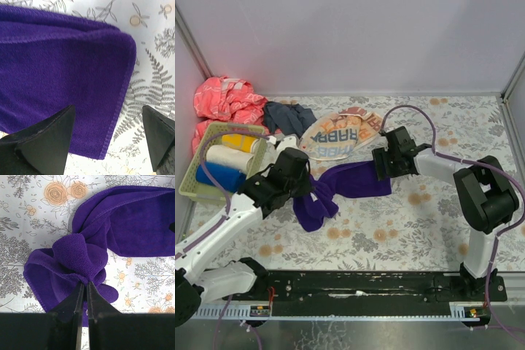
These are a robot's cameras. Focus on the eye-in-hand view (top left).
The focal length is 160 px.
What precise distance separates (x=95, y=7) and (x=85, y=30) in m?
0.02

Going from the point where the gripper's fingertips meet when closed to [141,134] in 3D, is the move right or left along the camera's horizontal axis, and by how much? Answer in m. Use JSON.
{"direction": "right", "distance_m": 0.037}

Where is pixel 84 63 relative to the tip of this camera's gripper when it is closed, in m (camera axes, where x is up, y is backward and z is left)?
(0.042, -0.003, 0.022)

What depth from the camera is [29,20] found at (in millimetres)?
151

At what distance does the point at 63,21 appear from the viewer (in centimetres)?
14.4

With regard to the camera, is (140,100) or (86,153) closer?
(140,100)

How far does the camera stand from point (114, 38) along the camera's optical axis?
0.13 metres

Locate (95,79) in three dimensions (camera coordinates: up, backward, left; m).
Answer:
(0.008, -0.153, -0.008)

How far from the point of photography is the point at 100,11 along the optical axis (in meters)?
0.14

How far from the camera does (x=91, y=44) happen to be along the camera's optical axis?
0.14 metres

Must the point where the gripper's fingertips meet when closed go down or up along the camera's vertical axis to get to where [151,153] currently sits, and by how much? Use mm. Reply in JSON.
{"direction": "down", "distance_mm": 30}

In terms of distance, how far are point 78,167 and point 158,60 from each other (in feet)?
0.51

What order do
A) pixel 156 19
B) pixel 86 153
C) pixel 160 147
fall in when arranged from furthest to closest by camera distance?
pixel 86 153 > pixel 156 19 > pixel 160 147

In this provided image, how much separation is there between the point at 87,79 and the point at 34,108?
6.7cm

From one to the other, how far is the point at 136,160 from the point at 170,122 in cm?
10.0

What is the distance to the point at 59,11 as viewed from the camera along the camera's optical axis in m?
0.15

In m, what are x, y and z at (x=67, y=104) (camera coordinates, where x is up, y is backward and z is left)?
(-0.018, -0.167, 0.020)

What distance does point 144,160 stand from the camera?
0.552 feet

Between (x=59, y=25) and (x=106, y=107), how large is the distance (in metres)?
0.09

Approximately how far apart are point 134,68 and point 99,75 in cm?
3.3

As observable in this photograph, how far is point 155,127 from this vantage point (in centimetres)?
10.2

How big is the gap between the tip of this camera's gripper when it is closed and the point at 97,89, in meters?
0.02

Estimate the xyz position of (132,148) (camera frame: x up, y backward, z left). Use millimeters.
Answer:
(-67, -168, -50)

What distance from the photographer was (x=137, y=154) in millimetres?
168

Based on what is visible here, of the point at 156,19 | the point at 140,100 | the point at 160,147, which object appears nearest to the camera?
the point at 160,147

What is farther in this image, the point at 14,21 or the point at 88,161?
the point at 88,161
